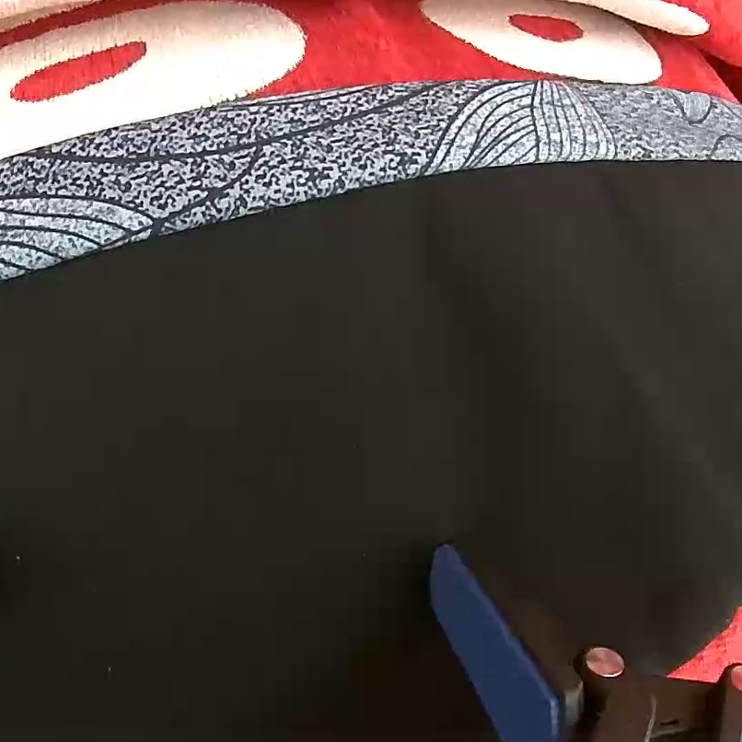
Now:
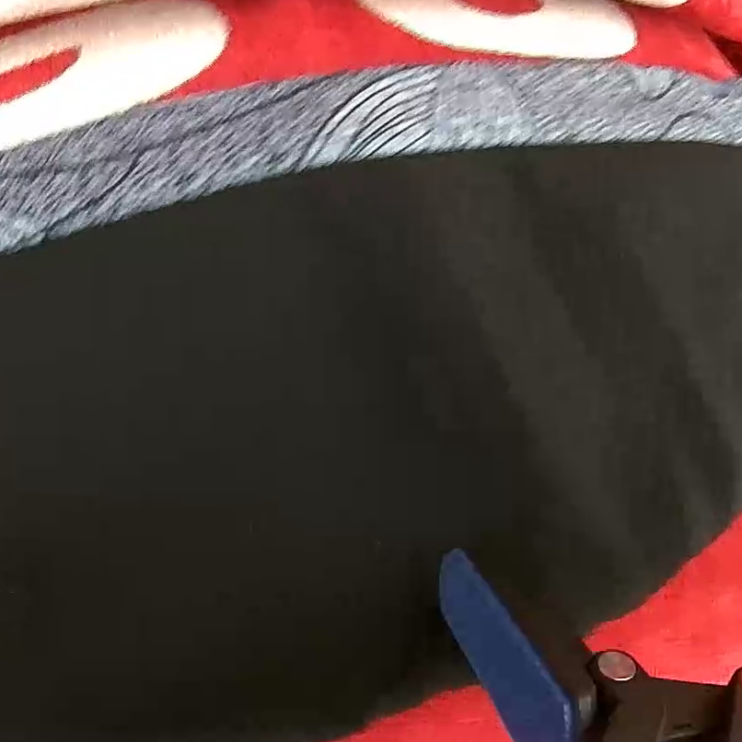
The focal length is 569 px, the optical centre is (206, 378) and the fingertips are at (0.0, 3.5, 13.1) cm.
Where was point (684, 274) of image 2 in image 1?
[735, 282]
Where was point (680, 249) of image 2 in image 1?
[725, 261]
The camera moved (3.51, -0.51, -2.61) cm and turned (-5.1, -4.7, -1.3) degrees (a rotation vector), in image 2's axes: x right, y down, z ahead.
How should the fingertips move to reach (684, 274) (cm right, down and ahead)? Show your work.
Match in image 1: (735, 282)
Lens distortion: too large to triangulate
Depth ≈ 13.9 cm
Right of the camera ≈ 16.1 cm
Down from the camera ≈ -3.5 cm
From the fingertips = (right, down, depth) - fingertips = (16.1, -3.5, 13.9) - (0.0, 3.5, 13.1) = (16.1, -7.0, 0.8) cm
Between the fingers? no
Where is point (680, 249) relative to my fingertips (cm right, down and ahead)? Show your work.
Match in image 1: (725, 261)
Lens distortion: too large to triangulate
Depth ≈ 14.0 cm
Right of the camera ≈ 16.2 cm
Down from the camera ≈ -4.4 cm
From the fingertips = (right, down, depth) - fingertips = (16.2, -4.4, 14.0) - (0.0, 3.5, 13.1) = (16.2, -7.9, 0.9) cm
Between the fingers? no
